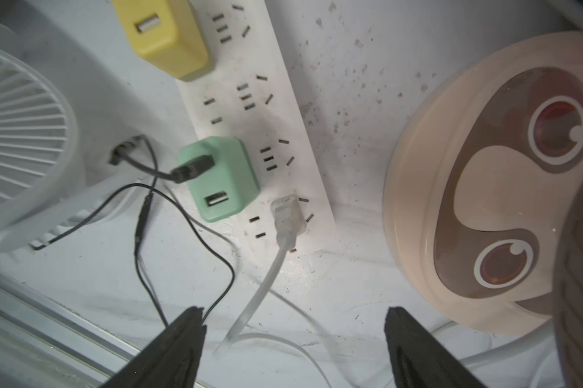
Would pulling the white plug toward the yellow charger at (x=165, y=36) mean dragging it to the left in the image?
yes
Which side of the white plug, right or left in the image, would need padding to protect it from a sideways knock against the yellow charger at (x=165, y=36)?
left
